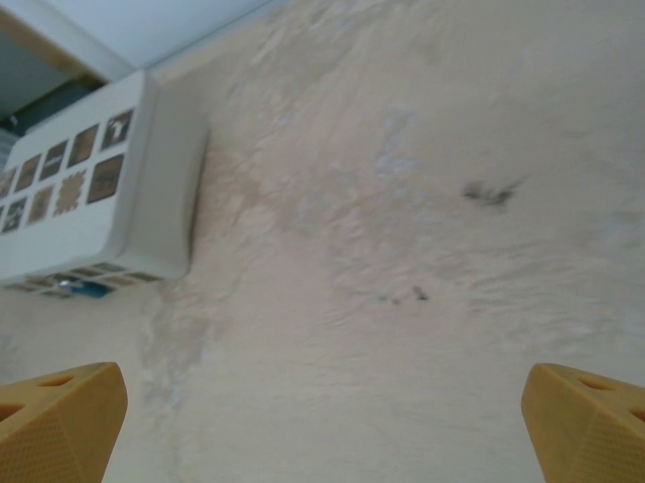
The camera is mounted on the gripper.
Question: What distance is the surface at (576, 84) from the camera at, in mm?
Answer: 237 mm

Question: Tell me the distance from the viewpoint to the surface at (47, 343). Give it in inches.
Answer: 17.6 in

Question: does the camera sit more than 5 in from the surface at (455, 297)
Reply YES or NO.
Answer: YES

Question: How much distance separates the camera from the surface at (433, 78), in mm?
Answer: 292 mm

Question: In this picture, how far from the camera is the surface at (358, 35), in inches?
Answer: 13.7 in

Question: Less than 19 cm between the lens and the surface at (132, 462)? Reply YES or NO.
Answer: NO

